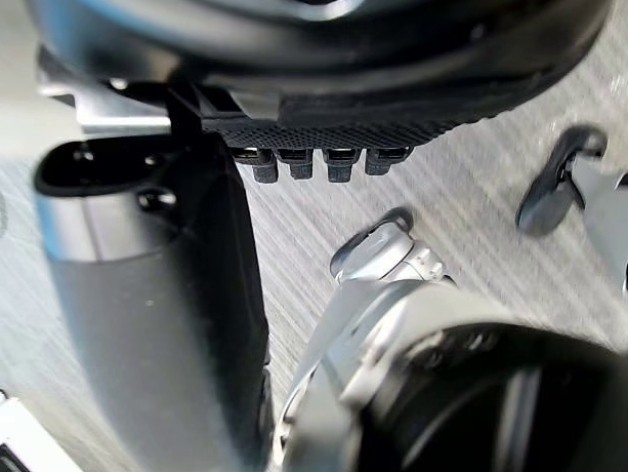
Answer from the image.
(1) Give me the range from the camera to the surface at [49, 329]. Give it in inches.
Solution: Approximately 41.4 inches.
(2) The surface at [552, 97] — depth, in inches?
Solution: That's 19.8 inches.
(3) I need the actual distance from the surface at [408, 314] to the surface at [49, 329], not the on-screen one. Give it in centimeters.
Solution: Somewhere around 134.5 centimeters.
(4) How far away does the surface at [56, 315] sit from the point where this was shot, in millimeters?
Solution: About 1014 millimeters from the camera.
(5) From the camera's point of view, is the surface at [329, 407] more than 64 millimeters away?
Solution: Yes
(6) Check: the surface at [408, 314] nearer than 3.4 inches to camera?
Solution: No
